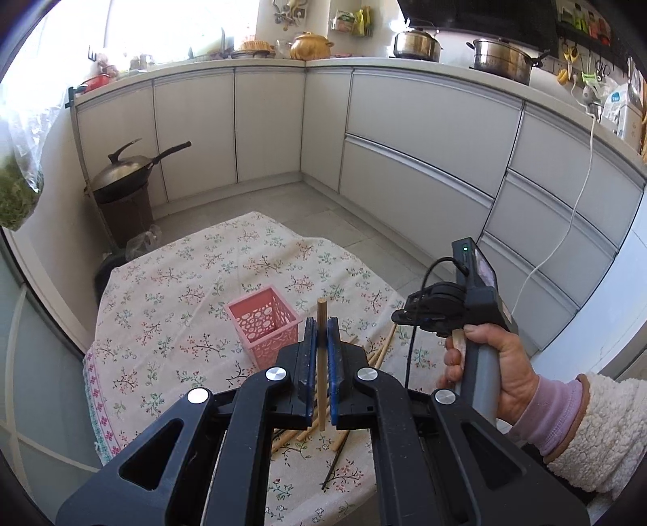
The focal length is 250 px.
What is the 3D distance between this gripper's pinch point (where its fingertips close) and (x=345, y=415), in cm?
6.3

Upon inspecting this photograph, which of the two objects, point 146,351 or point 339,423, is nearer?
point 339,423

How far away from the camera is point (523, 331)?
624 mm

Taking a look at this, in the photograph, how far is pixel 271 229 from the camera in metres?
0.632

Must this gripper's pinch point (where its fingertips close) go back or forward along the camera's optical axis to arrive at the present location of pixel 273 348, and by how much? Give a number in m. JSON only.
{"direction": "forward", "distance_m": 0.186}

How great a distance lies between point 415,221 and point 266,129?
923mm

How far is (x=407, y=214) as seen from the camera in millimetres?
944

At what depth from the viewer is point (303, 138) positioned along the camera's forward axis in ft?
4.431

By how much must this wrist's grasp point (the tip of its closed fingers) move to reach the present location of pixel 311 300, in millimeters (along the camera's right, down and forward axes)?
(-22, 32, 338)

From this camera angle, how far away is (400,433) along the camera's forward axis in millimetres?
53

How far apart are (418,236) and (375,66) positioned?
72.4 cm

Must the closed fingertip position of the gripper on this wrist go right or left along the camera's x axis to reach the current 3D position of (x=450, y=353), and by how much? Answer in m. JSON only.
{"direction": "right", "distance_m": 0.133}

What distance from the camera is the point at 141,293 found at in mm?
425

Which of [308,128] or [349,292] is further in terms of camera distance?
[308,128]

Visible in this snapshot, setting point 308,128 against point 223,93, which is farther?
point 308,128

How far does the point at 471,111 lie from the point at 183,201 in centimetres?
136.0

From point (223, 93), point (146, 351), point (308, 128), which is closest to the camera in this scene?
point (146, 351)

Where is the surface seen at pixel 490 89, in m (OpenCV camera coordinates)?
(0.485, -0.508, 0.462)

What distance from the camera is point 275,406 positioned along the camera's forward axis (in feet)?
0.229

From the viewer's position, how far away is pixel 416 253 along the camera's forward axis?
101.1 cm

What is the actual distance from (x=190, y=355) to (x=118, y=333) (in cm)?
17.9

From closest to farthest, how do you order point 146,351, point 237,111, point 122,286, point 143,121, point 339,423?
point 339,423
point 146,351
point 122,286
point 143,121
point 237,111

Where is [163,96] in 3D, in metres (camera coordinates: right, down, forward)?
(-0.731, -0.765, 0.766)

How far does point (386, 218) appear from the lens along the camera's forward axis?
1.052m

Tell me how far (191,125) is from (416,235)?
115.4 cm

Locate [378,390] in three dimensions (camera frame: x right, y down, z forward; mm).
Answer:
(18, 41, 73)

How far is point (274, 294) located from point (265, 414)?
11.50 inches
